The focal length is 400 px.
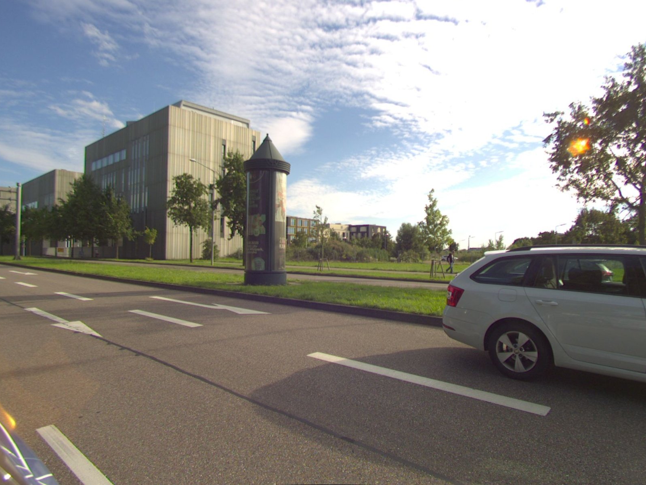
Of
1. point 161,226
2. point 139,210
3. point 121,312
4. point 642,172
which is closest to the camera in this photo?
point 121,312

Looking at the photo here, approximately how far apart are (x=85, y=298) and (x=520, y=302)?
12.5 metres

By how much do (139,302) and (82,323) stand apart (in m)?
3.27

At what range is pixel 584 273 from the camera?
4.61 meters

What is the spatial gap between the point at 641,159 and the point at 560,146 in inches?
150

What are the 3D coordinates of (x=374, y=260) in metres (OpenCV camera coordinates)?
(8.17, 2.80, 64.09)

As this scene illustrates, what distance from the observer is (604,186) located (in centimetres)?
1969

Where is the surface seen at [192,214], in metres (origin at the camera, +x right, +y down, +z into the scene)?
(-13.65, -2.83, 42.40)

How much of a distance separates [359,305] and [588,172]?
53.5ft

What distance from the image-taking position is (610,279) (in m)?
3.73

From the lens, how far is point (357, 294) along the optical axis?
10919 mm

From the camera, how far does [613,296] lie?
12.6 feet

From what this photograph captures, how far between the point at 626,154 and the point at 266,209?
17.5m

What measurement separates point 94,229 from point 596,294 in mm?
70267

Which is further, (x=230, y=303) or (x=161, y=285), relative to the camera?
(x=161, y=285)

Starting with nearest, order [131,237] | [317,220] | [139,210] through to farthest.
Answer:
1. [317,220]
2. [131,237]
3. [139,210]

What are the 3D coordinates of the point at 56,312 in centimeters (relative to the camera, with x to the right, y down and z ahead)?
(-619, 158, 948)

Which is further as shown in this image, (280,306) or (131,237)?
(131,237)

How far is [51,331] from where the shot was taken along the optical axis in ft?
24.0

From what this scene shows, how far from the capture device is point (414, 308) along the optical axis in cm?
842

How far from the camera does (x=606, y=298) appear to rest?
388cm

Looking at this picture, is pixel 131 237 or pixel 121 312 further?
pixel 131 237

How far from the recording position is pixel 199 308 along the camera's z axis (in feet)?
33.1
